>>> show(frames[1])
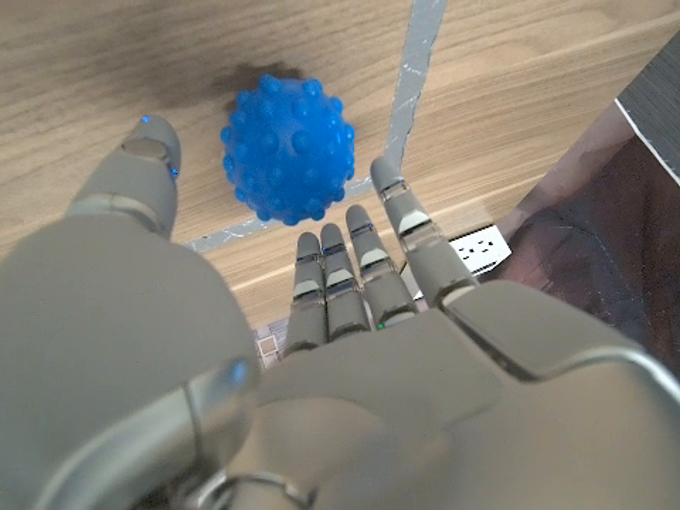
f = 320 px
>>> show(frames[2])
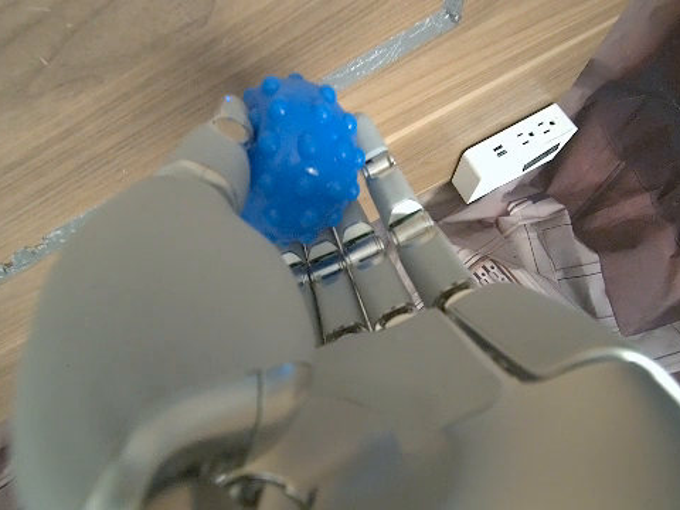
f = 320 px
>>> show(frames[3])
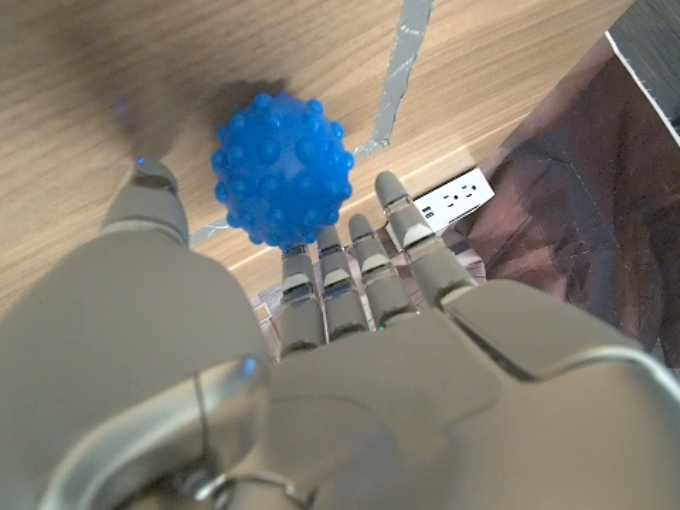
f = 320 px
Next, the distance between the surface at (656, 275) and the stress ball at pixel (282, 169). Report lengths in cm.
61.5 centimetres
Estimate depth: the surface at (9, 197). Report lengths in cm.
11.7 centimetres
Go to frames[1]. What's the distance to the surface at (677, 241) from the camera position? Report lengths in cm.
47.3 centimetres
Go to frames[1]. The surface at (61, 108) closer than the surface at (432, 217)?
yes
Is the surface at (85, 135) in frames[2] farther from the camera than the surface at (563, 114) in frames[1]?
no
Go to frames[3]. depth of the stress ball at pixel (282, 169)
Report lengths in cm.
11.9 centimetres
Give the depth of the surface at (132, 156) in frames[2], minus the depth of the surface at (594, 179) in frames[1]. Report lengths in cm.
-33.8 centimetres
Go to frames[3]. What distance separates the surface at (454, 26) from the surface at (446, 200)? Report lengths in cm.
30.2 centimetres
